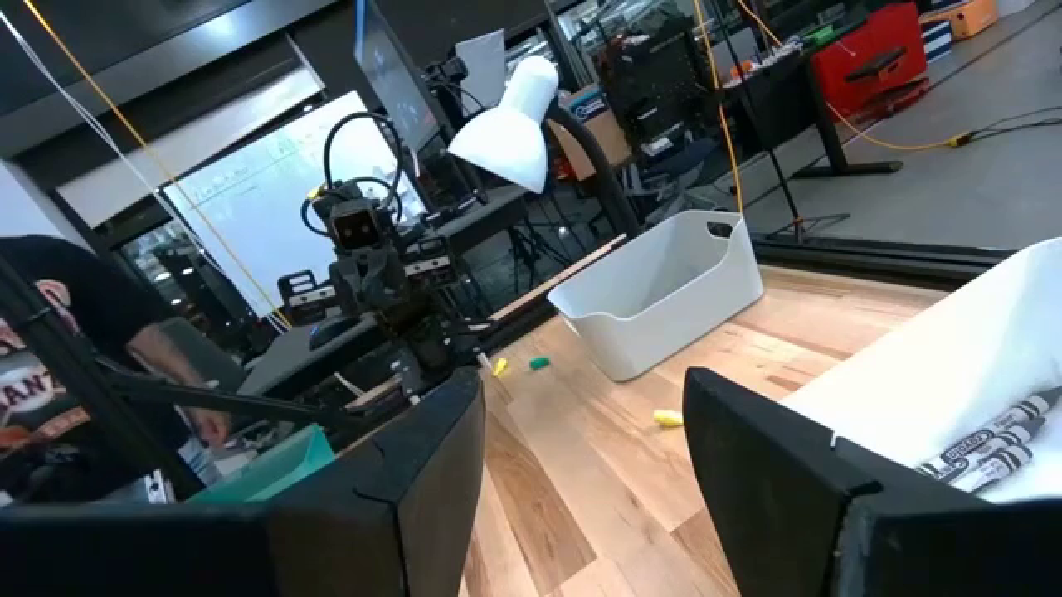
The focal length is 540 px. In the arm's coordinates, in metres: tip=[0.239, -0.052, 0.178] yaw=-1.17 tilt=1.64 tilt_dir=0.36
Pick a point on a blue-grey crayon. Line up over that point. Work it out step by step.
Blue-grey crayon: pixel (1013, 456)
Where the gripper would land: below the image
Gap right in the image ≈ 0.145 m
Gap up in the image ≈ 0.122 m
Image right, in the arm's axes = (cos(yaw), sin(yaw)) = (cos(-1.17), sin(-1.17)) = (0.390, -0.921)
Image up, in the arm's axes = (-sin(yaw), cos(yaw)) = (0.921, 0.390)
Move = gap right × image right + gap up × image up = 0.145 × (0.390, -0.921) + 0.122 × (0.921, 0.390) = (0.169, -0.086) m
Goal = tip + move = (0.239, -0.052) + (0.169, -0.086) = (0.408, -0.138) m
Distance to move = √(0.169² + (-0.086)²) = 0.190 m
Already lined up (within 0.02 m)? 0.190 ≥ 0.02, so no
